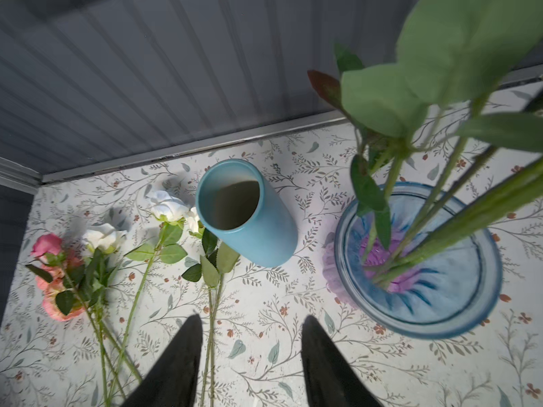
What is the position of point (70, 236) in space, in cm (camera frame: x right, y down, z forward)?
(-46.7, 7.1, 49.1)

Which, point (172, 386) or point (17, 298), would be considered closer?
point (172, 386)

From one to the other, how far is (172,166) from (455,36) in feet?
1.654

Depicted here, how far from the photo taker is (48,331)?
43.5 centimetres

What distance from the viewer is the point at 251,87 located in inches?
15.93

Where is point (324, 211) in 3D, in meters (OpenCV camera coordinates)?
(0.090, 0.012, 0.409)

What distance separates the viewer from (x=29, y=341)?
437mm

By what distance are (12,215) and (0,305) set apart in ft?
0.689

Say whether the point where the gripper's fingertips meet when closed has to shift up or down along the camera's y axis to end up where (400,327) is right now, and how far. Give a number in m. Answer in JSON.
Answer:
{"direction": "down", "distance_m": 0.029}

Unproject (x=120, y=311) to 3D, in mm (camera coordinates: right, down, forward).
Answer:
(-293, 196, 422)

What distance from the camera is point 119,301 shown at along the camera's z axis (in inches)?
16.82

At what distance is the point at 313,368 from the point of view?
3.10 inches

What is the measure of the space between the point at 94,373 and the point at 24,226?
455mm

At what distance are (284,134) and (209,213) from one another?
298mm

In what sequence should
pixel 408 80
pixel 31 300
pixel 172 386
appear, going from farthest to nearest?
1. pixel 31 300
2. pixel 408 80
3. pixel 172 386

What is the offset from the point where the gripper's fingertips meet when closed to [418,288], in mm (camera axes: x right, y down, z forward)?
(118, 10, 87)

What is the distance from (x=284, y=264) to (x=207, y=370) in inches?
7.97

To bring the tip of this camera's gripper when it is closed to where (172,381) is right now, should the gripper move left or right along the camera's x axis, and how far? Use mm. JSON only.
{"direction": "left", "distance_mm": 17}

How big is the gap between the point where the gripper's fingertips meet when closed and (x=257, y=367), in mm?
326

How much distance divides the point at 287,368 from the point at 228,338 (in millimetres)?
102

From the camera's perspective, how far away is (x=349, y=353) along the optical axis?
0.347 m

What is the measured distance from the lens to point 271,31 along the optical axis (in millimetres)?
316

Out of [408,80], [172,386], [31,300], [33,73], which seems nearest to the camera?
[172,386]

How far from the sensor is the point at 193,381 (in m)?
0.081

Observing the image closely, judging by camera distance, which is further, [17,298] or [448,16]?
[17,298]

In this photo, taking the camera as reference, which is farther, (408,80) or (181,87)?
(181,87)

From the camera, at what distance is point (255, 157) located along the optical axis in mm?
463
